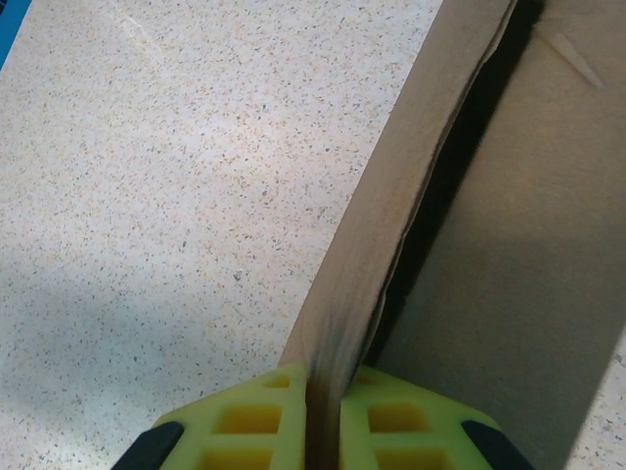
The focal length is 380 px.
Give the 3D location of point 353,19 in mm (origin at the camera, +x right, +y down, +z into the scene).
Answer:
(34, -194, 335)

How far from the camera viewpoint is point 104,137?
0.408 m

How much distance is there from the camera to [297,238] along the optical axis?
0.982 feet

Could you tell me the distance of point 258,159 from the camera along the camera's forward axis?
1.088 ft

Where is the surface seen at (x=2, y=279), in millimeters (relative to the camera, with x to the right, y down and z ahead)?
(-335, 44, 407)

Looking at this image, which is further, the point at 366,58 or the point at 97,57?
the point at 97,57

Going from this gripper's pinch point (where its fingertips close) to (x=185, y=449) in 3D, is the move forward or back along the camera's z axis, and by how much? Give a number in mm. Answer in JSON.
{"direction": "back", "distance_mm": 36}

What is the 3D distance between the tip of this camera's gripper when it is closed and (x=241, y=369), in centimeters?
21.2

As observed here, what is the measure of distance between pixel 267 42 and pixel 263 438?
37.4cm

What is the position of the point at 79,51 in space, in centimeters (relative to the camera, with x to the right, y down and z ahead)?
(-28.8, -23.0, 46.5)

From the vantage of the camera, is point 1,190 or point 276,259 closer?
point 276,259

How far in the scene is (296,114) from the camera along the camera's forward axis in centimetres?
33.0

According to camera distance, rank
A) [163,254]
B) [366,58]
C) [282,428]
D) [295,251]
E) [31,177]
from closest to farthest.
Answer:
[282,428] → [295,251] → [366,58] → [163,254] → [31,177]

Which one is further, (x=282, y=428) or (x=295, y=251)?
(x=295, y=251)

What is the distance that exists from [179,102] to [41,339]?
26.7cm

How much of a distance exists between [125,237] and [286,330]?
19.0 centimetres

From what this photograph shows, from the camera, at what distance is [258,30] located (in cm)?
37.0

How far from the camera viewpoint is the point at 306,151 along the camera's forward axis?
317mm

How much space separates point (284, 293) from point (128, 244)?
16.9 centimetres

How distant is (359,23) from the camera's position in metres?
0.331

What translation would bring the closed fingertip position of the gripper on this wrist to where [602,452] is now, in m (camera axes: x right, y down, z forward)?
(0.153, 0.081, 0.112)

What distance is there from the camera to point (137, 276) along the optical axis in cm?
34.4

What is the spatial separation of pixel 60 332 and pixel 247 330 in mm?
202

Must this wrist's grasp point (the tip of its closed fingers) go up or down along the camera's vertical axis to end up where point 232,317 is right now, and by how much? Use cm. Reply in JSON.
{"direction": "down", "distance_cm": 2.7}

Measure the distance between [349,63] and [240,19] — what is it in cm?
14.0

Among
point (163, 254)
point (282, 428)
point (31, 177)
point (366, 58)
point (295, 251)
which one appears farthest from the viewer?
point (31, 177)

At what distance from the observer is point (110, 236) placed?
36.9cm
